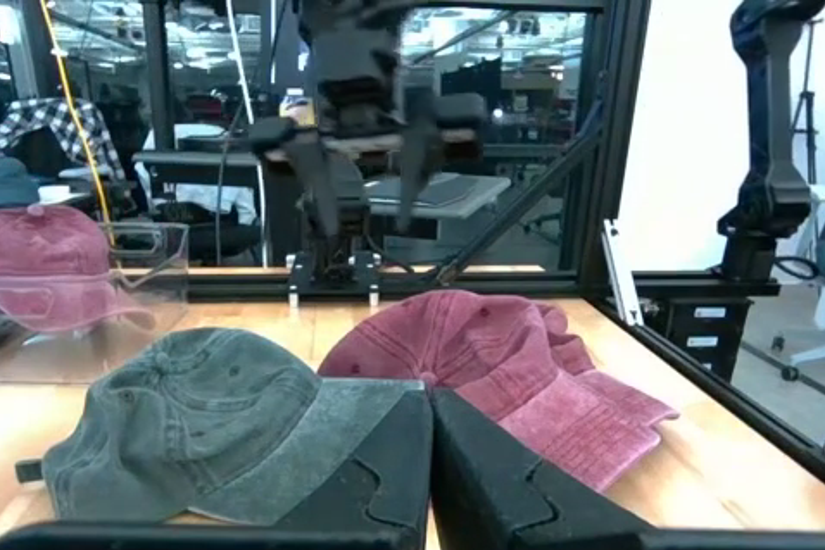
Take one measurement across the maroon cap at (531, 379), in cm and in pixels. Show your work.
Actual span ≈ 23.5 cm
Edge pixels: (376, 314), (654, 431)
Span in the image = sqrt((654 - 376)^2 + (431 - 314)^2) = 302 px
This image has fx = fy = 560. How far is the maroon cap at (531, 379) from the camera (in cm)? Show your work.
Distance = focal length * actual span / span in the image = 560 * 23.5 / 302 = 43.6 cm
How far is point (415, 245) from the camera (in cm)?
85.6
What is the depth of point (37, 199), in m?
1.862
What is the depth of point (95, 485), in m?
0.338
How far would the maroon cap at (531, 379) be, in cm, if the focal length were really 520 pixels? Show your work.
Distance = focal length * actual span / span in the image = 520 * 23.5 / 302 = 40.5 cm
